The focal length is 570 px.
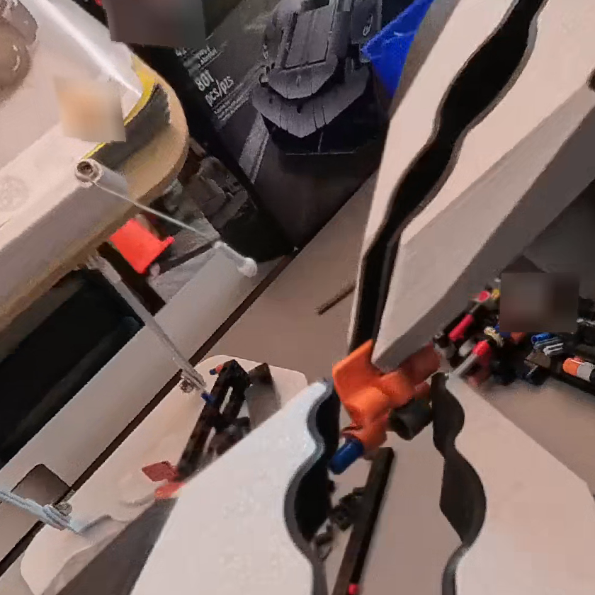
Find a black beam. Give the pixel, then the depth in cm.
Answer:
(363, 534), 25.7 cm

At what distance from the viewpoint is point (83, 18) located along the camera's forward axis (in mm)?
364

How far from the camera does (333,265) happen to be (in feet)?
1.754

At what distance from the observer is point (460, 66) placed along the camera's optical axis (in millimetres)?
146

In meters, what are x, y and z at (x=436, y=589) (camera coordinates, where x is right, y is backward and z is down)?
(0.060, -0.218, 0.125)

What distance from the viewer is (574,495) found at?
0.082 m

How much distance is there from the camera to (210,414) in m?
0.396

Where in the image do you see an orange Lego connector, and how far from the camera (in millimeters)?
(374, 392), 124 millimeters

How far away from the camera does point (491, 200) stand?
0.372ft

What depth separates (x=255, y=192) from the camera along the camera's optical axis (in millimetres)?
583

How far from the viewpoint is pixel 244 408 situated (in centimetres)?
42.4

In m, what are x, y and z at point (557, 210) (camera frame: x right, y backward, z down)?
(0.052, -0.114, -0.017)
